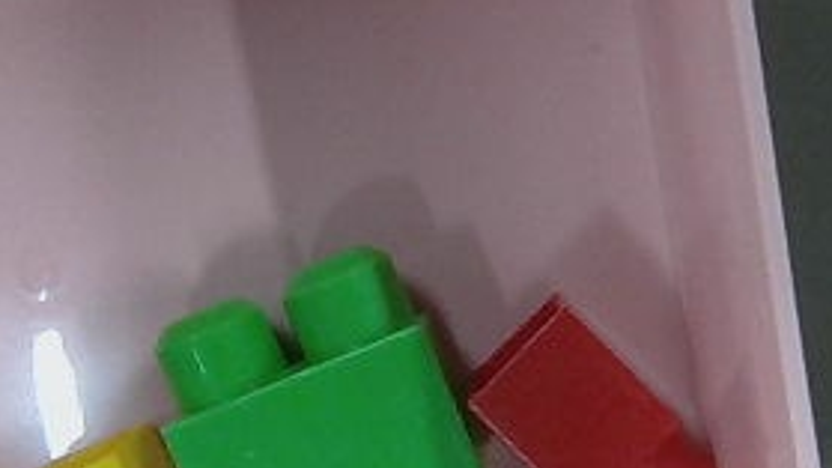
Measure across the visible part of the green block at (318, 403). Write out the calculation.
Real size ≈ 6.3 cm
Endpoints: (177, 460), (437, 356)
Apparent size = √((437 − 177)² + (460 − 356)²) = 280 px
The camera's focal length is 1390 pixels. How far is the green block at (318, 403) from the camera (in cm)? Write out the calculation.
Distance from the camera = focal length × real size / apparent size = 1390 × 6.3 / 280 = 31.3 cm
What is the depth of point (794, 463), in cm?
24.1
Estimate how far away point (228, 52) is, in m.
0.33
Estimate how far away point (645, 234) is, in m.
0.33
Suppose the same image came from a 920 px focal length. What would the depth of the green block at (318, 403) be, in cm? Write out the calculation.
Distance from the camera = focal length × real size / apparent size = 920 × 6.3 / 280 = 20.7 cm
